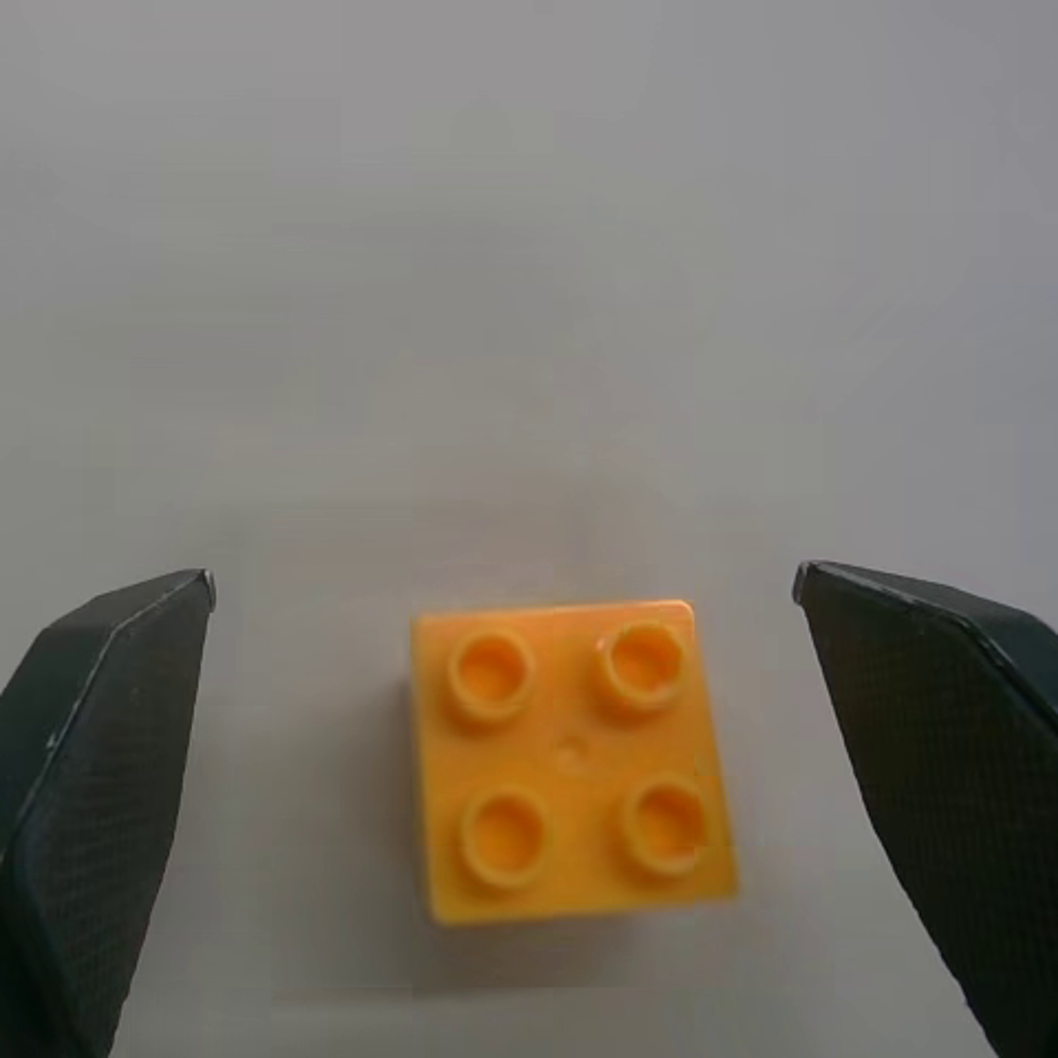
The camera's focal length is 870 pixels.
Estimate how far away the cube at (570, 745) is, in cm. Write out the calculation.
True size: about 3.1 cm
Endpoints: (561, 607), (583, 914)
Apparent size = sqrt((583 - 561)^2 + (914 - 607)^2) = 308 px
Distance from the camera = focal length * true size / apparent size = 870 * 3.1 / 308 = 8.8 cm
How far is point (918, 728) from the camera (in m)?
0.077
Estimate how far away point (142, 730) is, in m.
0.076
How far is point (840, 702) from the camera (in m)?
0.088
